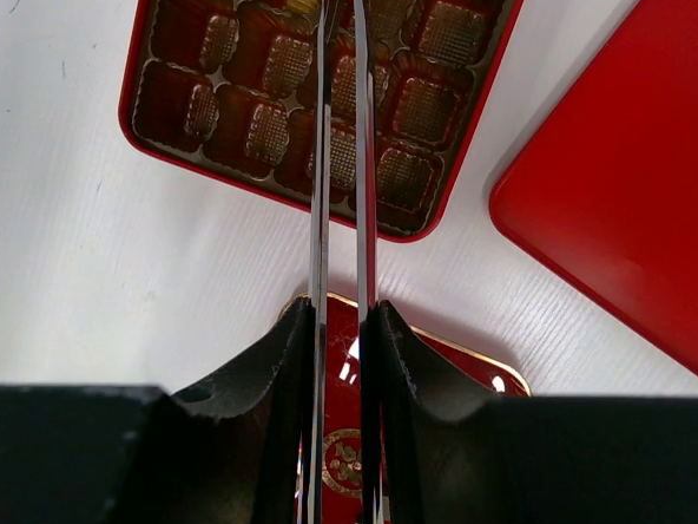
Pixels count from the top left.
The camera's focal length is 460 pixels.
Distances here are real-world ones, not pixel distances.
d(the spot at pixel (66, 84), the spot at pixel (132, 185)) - 8.2 cm
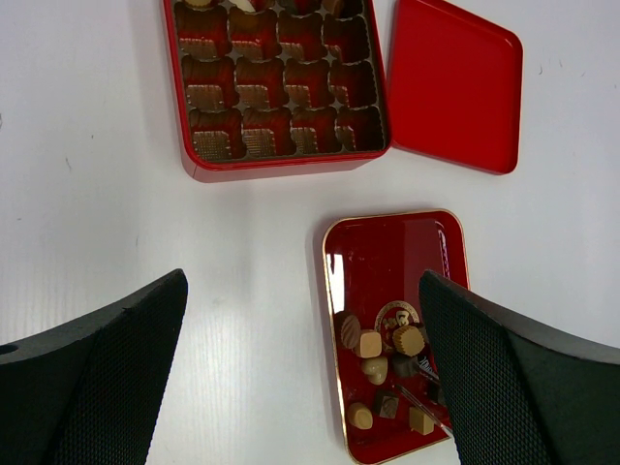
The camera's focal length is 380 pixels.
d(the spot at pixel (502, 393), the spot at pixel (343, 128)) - 30.7 cm
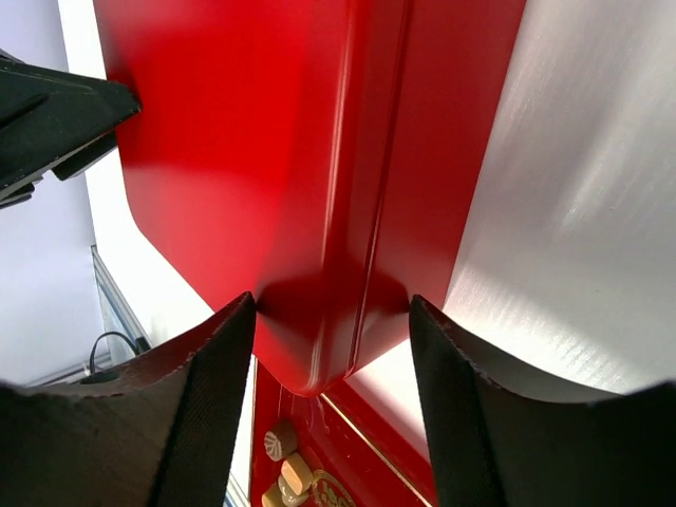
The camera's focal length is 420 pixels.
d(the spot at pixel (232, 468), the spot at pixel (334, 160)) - 45.8 cm
